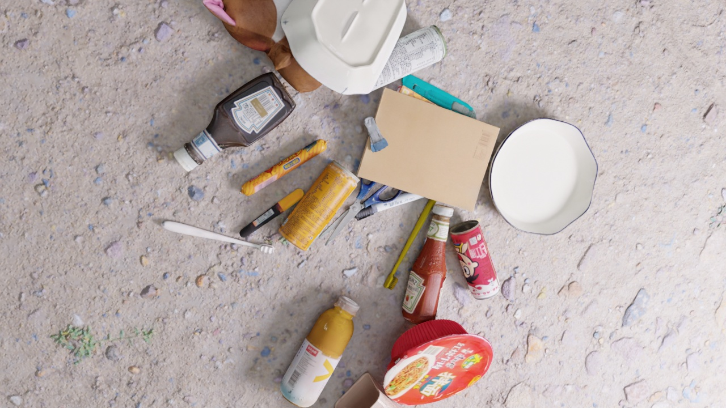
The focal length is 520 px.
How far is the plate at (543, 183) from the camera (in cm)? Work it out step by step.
Opposite edges: (542, 118), (542, 234)
Real span across the view ≈ 20.6 cm
Span in the image = 234 - 118 = 116 px
Depth = focal length * real span / span in the image = 520 * 20.6 / 116 = 92.3 cm
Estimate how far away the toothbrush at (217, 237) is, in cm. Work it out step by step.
Opposite edges: (161, 224), (274, 249)
Real span across the view ≈ 18.5 cm
Span in the image = sqrt((274 - 161)^2 + (249 - 224)^2) = 116 px
Depth = focal length * real span / span in the image = 520 * 18.5 / 116 = 82.9 cm
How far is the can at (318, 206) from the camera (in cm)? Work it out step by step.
Opposite edges: (347, 169), (290, 242)
Real span across the view ≈ 14.9 cm
Span in the image = sqrt((347 - 290)^2 + (242 - 169)^2) = 93 px
Depth = focal length * real span / span in the image = 520 * 14.9 / 93 = 83.3 cm
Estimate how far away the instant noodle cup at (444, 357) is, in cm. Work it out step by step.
Opposite edges: (389, 362), (492, 362)
Real span across the view ≈ 17.4 cm
Span in the image = 492 - 389 = 103 px
Depth = focal length * real span / span in the image = 520 * 17.4 / 103 = 87.8 cm
